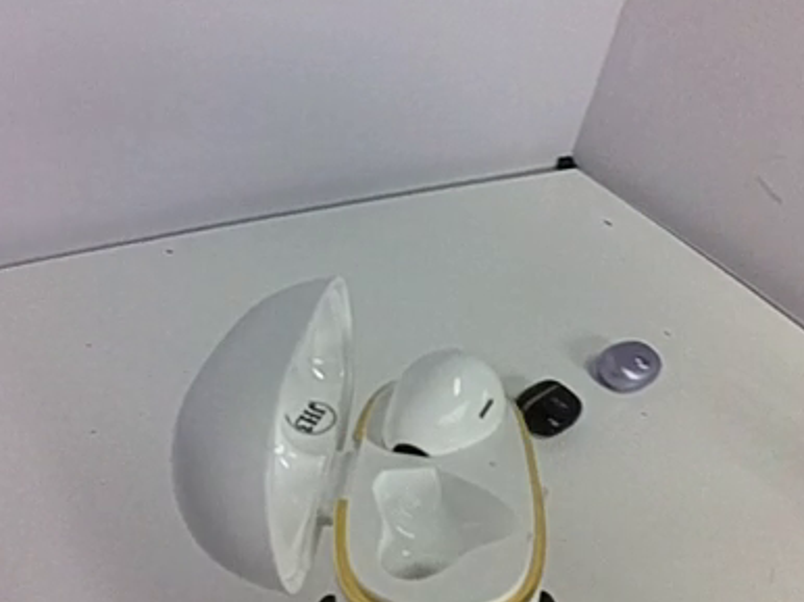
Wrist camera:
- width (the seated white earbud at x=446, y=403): 1.5cm
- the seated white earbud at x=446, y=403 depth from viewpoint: 8.7cm
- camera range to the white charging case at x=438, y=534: 7.2cm
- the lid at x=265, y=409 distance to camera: 8.2cm
